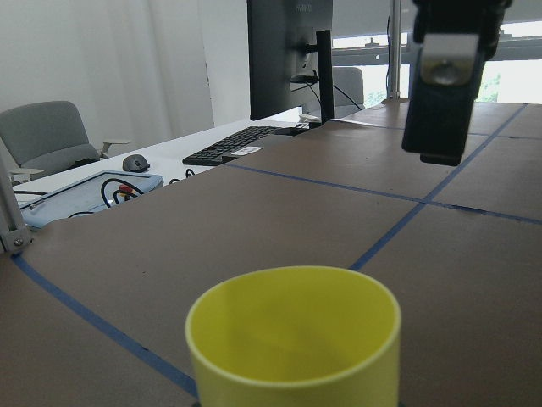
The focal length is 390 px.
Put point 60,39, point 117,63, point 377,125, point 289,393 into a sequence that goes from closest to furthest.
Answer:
point 289,393, point 377,125, point 60,39, point 117,63

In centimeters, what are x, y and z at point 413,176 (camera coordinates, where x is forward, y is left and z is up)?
(63.1, -22.9, 4.5)

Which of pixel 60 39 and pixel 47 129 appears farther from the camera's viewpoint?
pixel 60 39

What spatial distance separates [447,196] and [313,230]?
20.8cm

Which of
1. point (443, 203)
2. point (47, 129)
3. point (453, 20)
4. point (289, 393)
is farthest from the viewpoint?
point (47, 129)

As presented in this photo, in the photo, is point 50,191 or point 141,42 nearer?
point 50,191

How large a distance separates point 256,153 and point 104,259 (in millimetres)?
439

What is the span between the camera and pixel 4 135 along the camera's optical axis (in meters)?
1.71

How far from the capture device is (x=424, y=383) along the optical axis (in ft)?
0.87

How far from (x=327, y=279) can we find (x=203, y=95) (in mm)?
2158

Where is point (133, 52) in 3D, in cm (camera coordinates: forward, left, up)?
(227.7, 79.8, 88.1)

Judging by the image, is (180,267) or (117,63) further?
(117,63)

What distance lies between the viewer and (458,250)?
0.42m

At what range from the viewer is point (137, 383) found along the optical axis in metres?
0.29

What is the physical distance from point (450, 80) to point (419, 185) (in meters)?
0.48

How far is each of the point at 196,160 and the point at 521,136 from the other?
2.550ft

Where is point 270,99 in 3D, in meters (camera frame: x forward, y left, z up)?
(1.014, 0.001, 0.272)

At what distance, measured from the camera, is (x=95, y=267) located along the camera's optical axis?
0.45m

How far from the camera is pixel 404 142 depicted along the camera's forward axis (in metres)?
0.16

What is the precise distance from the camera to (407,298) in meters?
0.35

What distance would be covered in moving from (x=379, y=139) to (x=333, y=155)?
145 mm

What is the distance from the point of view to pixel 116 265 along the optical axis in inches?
17.57

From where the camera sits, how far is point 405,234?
458 millimetres
